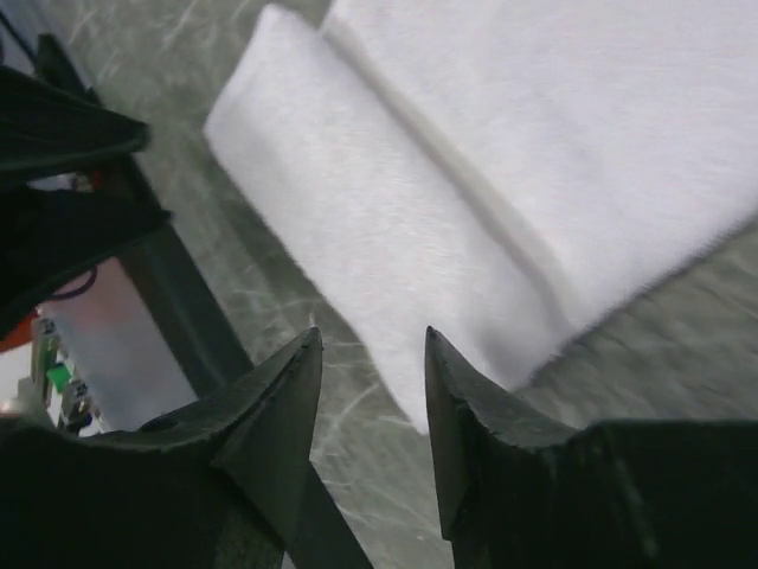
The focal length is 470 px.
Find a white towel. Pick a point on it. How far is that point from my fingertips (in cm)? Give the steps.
Where the fingertips would meet: at (372, 340), depth ≈ 14.9 cm
White towel: at (377, 228), depth ≈ 19.1 cm
Ahead = object depth - fingertip depth = 19.1 - 14.9 = 4.2 cm
Right of the fingertips ≈ 0.1 cm
Down from the fingertips ≈ -4.0 cm
Distance = sqrt(ahead^2 + right^2 + down^2) = sqrt(4.2^2 + 0.1^2 + (-4.0)^2) = 5.8 cm
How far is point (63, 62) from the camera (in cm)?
43.2
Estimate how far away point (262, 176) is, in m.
0.223
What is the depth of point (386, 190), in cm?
18.7
